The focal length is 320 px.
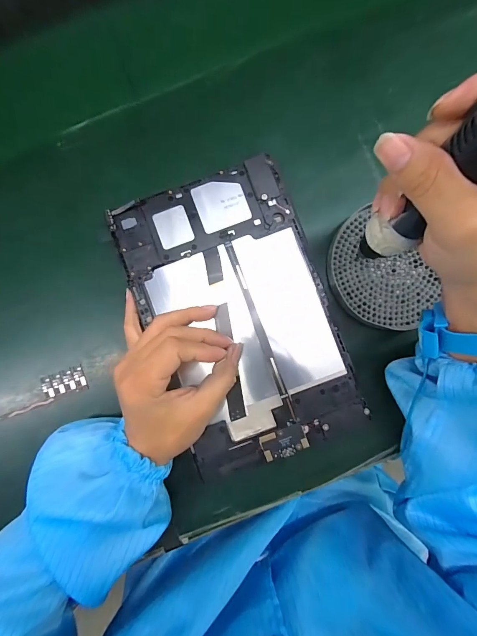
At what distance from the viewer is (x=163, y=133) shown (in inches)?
12.16

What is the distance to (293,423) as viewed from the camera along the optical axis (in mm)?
265

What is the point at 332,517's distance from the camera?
13.32 inches

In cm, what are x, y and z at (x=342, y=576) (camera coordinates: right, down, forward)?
(8.6, 21.3, 26.7)

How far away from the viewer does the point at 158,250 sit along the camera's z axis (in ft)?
0.90

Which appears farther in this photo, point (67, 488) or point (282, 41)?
point (282, 41)

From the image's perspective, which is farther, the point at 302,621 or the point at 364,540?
the point at 364,540

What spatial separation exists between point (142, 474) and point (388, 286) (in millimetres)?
255

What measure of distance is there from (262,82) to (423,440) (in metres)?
0.34

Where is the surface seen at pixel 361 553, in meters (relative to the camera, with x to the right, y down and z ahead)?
(0.112, 0.214, 0.293)

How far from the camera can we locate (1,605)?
0.22m

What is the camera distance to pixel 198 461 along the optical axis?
10.39 inches

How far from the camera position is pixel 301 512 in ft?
1.21

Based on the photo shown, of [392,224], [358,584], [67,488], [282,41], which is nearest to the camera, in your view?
[392,224]

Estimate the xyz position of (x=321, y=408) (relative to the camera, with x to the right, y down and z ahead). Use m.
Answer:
(0.068, 0.074, 0.264)

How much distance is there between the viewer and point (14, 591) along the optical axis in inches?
8.74

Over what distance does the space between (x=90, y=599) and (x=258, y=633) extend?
12.4cm

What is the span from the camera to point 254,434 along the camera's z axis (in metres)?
0.27

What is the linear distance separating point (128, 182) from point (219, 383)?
0.22 meters

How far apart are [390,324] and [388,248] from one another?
0.09m

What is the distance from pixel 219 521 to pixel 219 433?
0.09 m

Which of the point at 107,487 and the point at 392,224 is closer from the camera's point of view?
the point at 392,224

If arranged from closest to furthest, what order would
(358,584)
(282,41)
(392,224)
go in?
(392,224) < (358,584) < (282,41)
